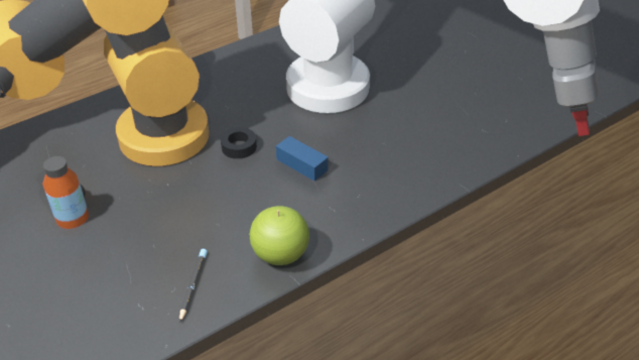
- So how far away from us is point x=556, y=42 in this picture, in m? No need to be exact.
- 0.98m.
- What's the depth of the bottle located at x=65, y=194 in this frame, in m? No need to be exact.
- 1.01m.
- camera to point x=78, y=155 longer than camera to the pencil located at x=193, y=283? Return a boolean.
- True
- Distance of the block located at x=301, y=158 relative to the pencil located at x=193, y=283, in m? No need to be exact.
- 0.26m.
